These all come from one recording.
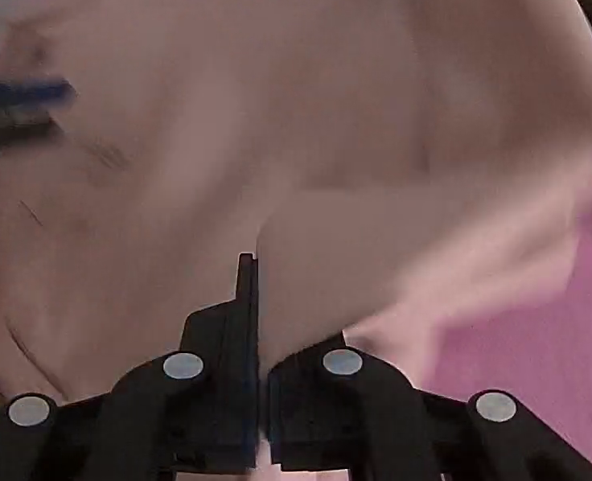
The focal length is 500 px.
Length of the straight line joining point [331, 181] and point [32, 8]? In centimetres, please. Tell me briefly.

Around 45.4 cm.

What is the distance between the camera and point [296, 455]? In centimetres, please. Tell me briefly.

Roughly 7.5 cm.

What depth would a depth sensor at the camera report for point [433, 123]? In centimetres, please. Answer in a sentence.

I'd estimate 27.5 cm.

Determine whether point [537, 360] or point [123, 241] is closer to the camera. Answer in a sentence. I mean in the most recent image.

Point [537, 360] sits closer.

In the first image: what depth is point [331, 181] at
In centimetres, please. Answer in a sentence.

It's roughly 29.5 cm from the lens.

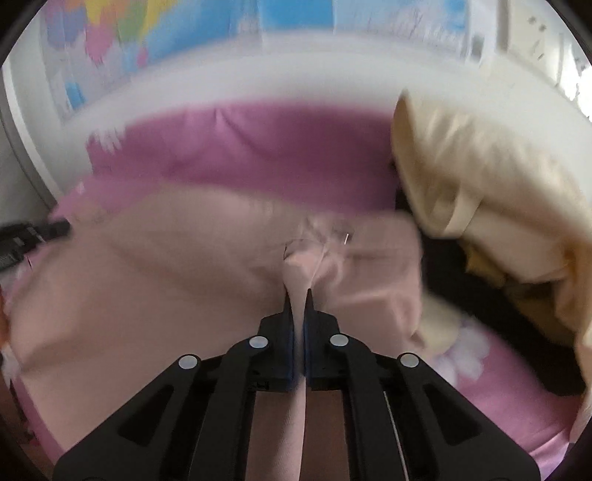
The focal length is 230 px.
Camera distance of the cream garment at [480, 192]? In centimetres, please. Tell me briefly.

10.2 cm.

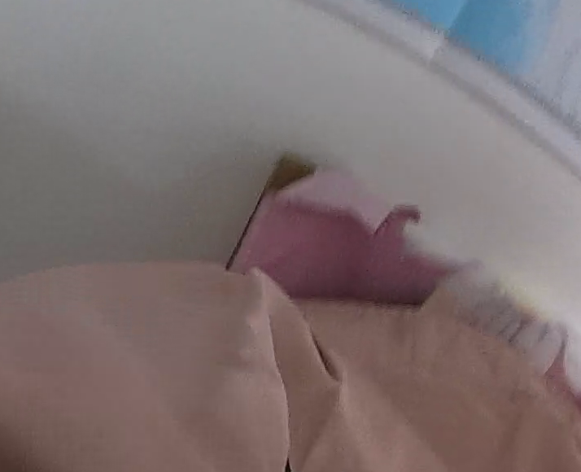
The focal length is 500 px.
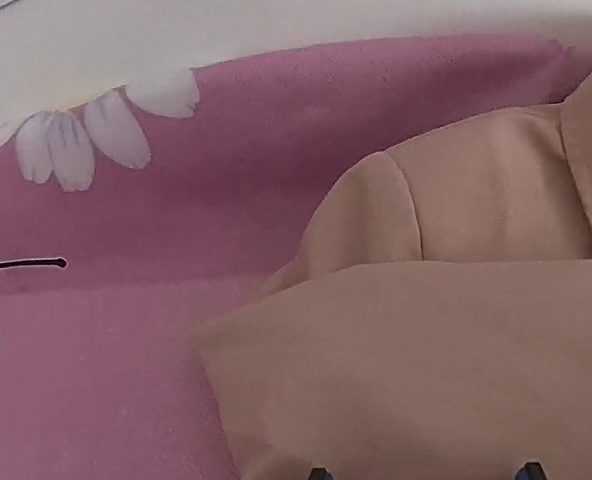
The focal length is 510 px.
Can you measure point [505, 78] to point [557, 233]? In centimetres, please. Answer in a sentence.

It comes to 8.7 cm.

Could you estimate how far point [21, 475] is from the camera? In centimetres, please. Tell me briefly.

About 16.1 cm from the camera.

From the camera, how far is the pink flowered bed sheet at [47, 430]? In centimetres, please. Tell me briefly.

Roughly 17.4 cm from the viewpoint.

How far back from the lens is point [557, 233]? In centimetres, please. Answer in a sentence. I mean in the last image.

The camera is 16.4 cm from point [557, 233].

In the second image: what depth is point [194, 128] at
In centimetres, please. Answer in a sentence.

It's about 24.7 cm away.

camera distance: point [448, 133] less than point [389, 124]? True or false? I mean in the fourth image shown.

True.

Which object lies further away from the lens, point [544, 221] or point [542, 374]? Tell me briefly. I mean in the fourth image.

Probably point [544, 221].

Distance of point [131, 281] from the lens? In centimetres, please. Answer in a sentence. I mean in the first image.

That's 31.5 cm.

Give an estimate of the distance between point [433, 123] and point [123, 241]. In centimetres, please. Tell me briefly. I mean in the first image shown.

Around 21.8 cm.

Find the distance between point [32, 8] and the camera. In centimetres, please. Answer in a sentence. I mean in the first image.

It's about 48.9 cm away.

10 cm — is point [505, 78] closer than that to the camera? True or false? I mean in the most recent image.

False.

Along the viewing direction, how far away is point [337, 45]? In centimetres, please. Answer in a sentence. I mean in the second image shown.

The camera is 15.3 cm from point [337, 45].

